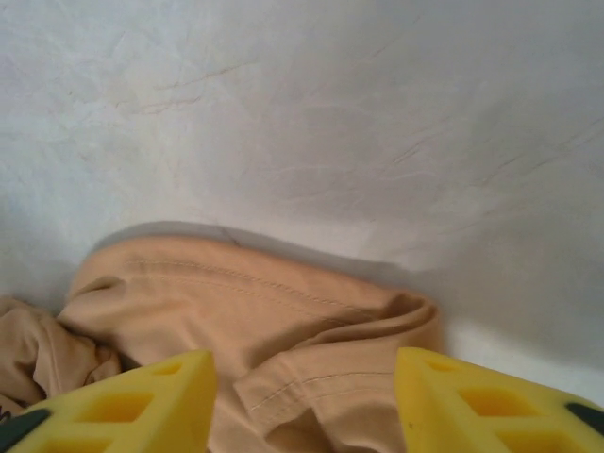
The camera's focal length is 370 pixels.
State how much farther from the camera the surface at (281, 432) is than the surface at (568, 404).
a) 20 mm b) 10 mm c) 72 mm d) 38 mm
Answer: c
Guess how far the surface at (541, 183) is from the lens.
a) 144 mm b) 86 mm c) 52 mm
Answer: b
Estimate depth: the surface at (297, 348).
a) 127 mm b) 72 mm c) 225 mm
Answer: a
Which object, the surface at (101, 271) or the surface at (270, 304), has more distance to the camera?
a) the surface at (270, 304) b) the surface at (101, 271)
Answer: b
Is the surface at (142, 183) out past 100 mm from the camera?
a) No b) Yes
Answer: b
